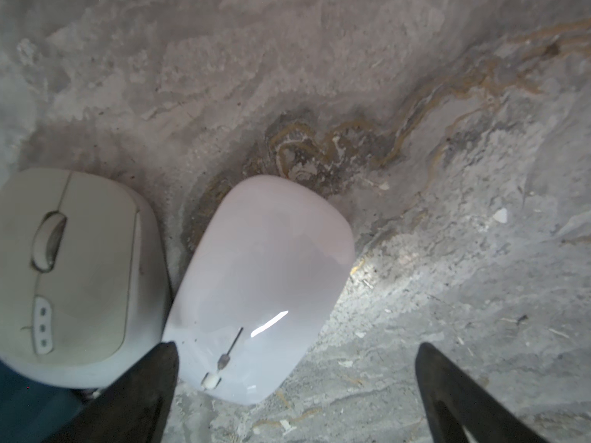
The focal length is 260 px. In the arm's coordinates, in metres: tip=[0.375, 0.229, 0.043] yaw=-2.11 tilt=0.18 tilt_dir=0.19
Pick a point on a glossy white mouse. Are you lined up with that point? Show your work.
Glossy white mouse: at (265, 285)
Going straight down, the gripper lands at: (300, 343)
Gap right in the image ≈ -0.012 m
Gap up in the image ≈ 0.024 m
Image right, in the arm's axes = (cos(yaw), sin(yaw)) = (cos(-2.11), sin(-2.11)) = (-0.513, -0.858)
Image up, in the arm's axes = (-sin(yaw), cos(yaw)) = (0.858, -0.513)
Move = gap right · image right + gap up · image up = -0.012 · (-0.513, -0.858) + 0.024 · (0.858, -0.513) = (0.027, -0.002) m
Target = tip + move = (0.375, 0.229) + (0.027, -0.002) = (0.402, 0.227) m
Distance to move = √(0.027² + (-0.002)²) = 0.027 m
Lined up (within 0.02 m)? 0.027 ≥ 0.02, so no
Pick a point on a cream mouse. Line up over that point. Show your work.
Cream mouse: at (68, 269)
Going straight down, the gripper lands at: (300, 343)
Gap right in the image ≈ -0.080 m
Gap up in the image ≈ 0.030 m
Image right, in the arm's axes = (cos(yaw), sin(yaw)) = (cos(-2.11), sin(-2.11)) = (-0.513, -0.858)
Image up, in the arm's axes = (-sin(yaw), cos(yaw)) = (0.858, -0.513)
Move = gap right · image right + gap up · image up = -0.080 · (-0.513, -0.858) + 0.030 · (0.858, -0.513) = (0.067, 0.053) m
Target = tip + move = (0.375, 0.229) + (0.067, 0.053) = (0.442, 0.282) m
Distance to move = √(0.067² + 0.053²) = 0.085 m
Already lined up (within 0.02 m)? 0.085 ≥ 0.02, so no
